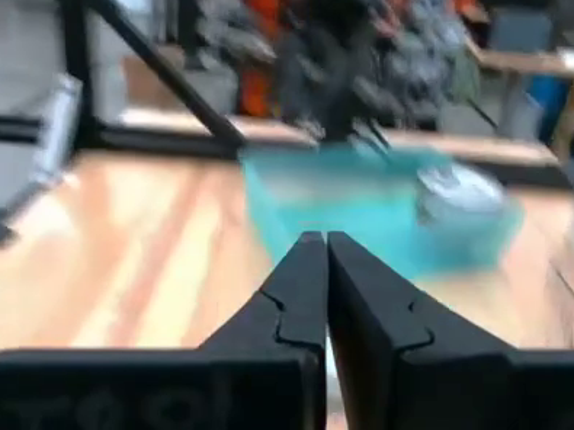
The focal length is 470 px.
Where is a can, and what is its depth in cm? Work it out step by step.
Location: (459, 192)
Endpoints: (417, 196), (501, 186)
Span in pixels = sqrt((501 - 417)^2 + (196 - 186)^2) = 85 px
True span: about 8.9 cm
Distance from the camera = focal length * true span / span in pixels = 470 * 8.9 / 85 = 49.2 cm
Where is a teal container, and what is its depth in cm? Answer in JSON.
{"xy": [334, 189], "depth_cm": 59.0}
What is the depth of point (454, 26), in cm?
206.9
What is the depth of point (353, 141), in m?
0.646
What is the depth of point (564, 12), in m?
2.068
